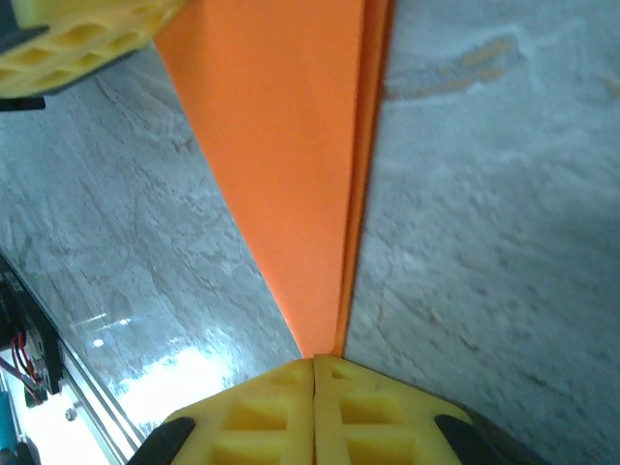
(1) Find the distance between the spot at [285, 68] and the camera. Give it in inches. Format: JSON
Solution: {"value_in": 3.1}
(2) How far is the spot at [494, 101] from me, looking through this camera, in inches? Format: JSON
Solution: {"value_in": 2.2}
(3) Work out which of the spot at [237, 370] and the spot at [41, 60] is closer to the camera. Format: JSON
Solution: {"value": "spot at [41, 60]"}
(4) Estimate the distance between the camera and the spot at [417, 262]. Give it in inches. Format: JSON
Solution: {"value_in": 2.8}
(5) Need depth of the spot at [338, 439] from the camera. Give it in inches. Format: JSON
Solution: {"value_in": 2.3}
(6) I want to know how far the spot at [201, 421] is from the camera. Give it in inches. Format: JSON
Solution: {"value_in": 2.5}
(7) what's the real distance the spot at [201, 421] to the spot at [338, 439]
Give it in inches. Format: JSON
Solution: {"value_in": 0.9}
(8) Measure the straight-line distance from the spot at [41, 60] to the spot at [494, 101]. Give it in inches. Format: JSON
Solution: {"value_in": 3.9}
